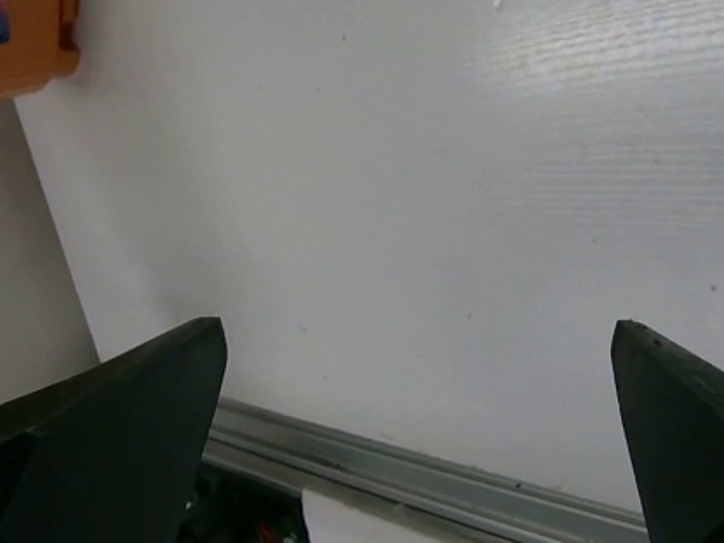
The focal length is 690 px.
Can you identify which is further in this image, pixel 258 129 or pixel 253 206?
pixel 253 206

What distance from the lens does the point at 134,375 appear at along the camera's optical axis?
0.112 metres

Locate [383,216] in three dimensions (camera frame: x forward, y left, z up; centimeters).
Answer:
(42.5, -1.4, 3.4)

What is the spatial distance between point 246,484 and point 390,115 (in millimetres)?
418

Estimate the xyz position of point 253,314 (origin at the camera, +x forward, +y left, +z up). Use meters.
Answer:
(0.567, 0.086, -0.034)

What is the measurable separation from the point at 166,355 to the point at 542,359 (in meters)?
0.287

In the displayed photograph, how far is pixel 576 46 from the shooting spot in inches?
11.80

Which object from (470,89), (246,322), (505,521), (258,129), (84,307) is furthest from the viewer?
(84,307)

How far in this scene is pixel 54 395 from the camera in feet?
0.337

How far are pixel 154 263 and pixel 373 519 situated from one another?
1.002 ft

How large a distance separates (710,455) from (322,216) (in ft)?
1.269

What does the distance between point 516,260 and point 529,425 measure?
0.341ft

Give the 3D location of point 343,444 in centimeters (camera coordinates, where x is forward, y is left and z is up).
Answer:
(54.5, 1.3, -13.5)

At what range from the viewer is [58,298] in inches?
33.09

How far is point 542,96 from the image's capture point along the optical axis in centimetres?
32.1

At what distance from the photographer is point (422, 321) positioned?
43.2 cm

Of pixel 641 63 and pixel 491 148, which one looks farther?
pixel 491 148

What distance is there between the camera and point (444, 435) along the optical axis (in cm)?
45.5

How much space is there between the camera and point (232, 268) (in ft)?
1.853

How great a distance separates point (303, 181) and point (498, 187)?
156mm

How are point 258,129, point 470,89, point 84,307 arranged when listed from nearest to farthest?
point 470,89 → point 258,129 → point 84,307

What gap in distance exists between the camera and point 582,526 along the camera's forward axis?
1.307ft
